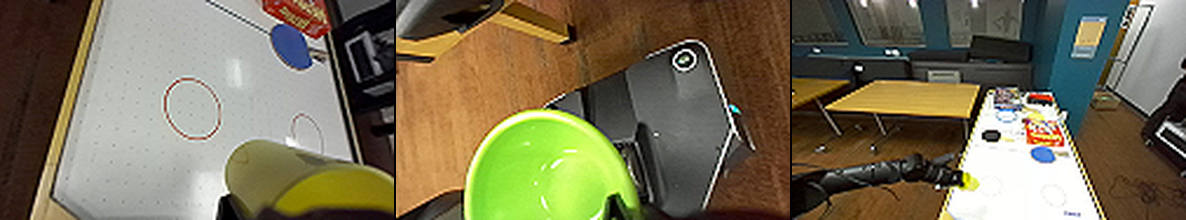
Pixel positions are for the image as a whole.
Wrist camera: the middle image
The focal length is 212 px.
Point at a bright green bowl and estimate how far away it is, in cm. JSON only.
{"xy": [542, 169], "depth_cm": 17.1}
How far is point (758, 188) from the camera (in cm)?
69.3
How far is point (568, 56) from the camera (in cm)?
114.3
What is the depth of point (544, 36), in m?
0.963
